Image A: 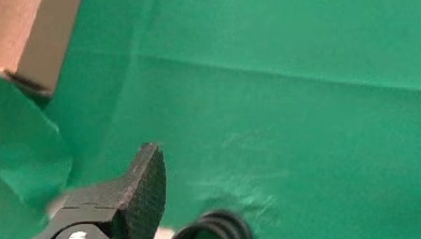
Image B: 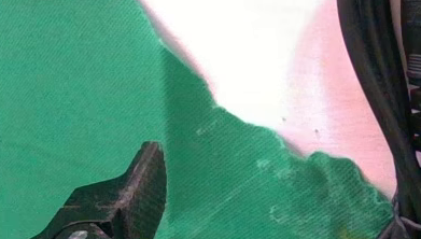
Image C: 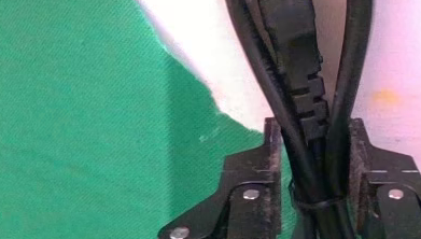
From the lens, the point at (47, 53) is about 23.1 cm away.
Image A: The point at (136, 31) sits 40.4 cm from the camera.
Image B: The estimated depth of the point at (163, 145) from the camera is 21.5 cm.
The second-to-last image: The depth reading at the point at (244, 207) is 20.5 cm.
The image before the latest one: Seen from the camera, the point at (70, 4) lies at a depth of 21.3 cm.
